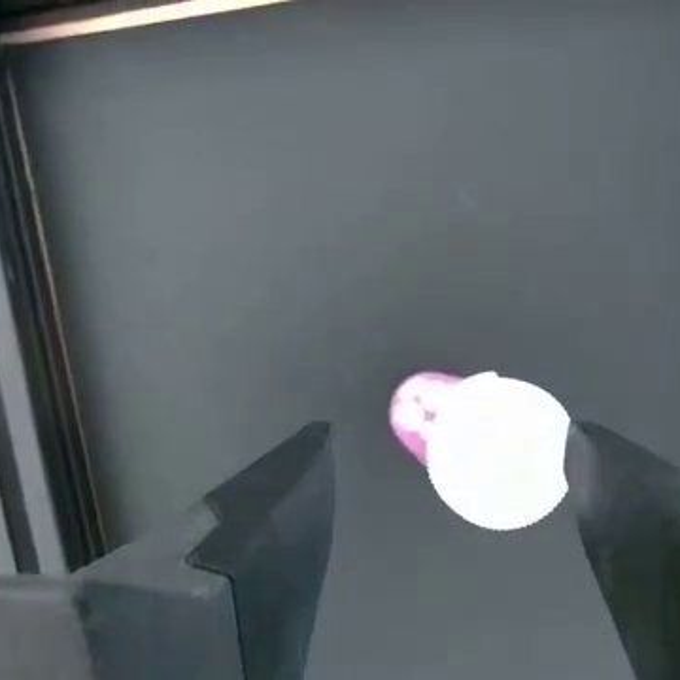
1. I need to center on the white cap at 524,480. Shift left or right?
right
